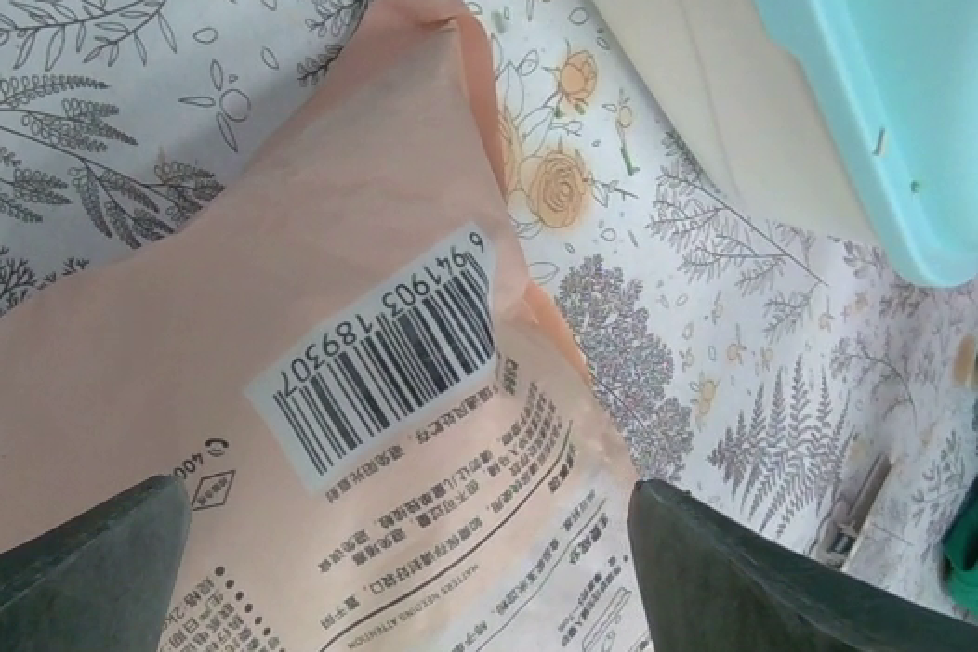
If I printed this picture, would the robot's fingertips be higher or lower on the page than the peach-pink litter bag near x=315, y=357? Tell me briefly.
The robot's fingertips are lower in the picture.
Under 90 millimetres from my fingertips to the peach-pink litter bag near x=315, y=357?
yes
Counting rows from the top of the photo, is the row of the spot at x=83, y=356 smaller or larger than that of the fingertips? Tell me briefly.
The row number is smaller for the spot at x=83, y=356.
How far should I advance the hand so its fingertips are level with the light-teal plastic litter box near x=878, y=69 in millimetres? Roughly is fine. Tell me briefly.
123 millimetres.
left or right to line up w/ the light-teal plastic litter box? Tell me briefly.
Going by the photo, right.
